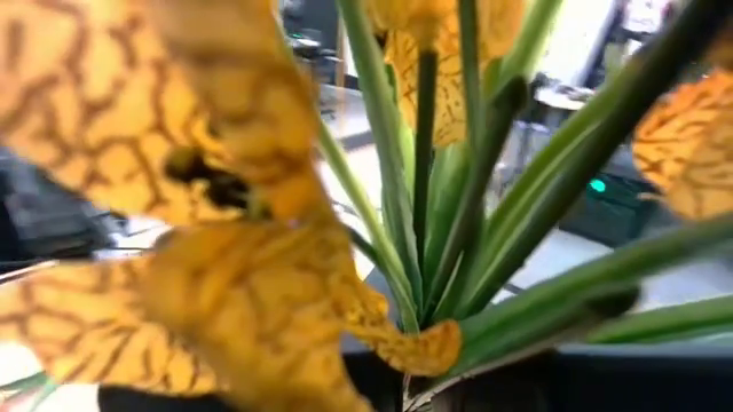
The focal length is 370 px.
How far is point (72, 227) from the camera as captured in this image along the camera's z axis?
0.57m

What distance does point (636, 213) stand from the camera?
7.816 feet
